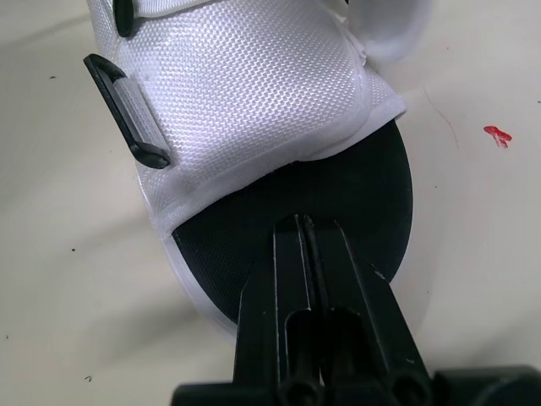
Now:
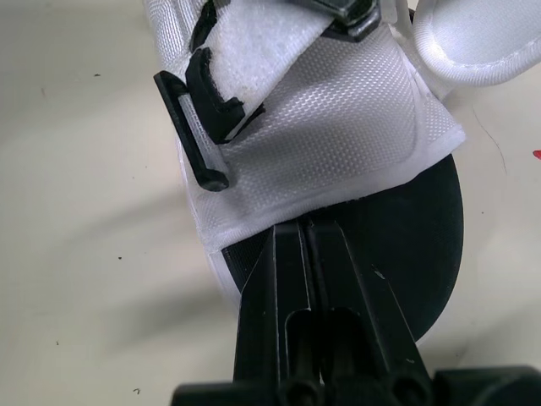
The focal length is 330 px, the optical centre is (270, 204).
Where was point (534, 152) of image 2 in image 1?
[485, 128]
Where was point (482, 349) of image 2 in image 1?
[437, 315]
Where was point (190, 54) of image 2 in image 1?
[121, 38]
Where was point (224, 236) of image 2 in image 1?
[174, 215]
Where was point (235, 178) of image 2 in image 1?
[177, 155]
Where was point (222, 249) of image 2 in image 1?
[173, 232]
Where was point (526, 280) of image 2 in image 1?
[479, 247]
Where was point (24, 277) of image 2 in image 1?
out of view
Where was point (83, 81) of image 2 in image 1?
[34, 81]
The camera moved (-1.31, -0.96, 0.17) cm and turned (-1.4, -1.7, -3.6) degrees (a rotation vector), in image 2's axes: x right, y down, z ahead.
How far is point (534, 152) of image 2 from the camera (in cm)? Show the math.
In image 1: (485, 128)
Lens distortion: too large to triangulate
Estimated depth ≈ 15.1 cm
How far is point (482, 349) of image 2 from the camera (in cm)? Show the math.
In image 1: (437, 315)
Lens distortion: small
Corrected for the turn = (437, 315) rotated by (1.4, 1.7, 3.6) degrees = (441, 318)
Disparity in x = 441 − 482 = -41 px
Pixels from centre = 441 − 270 = 171 px
Depth = (focal length × move right − pixels from centre × move ahead) / disparity = (330 × (-1.31) − 171 × 0.17) / (-41) = (-432.3 − 29.07) / (-41) = -461.37 / (-41) = 11.3 cm
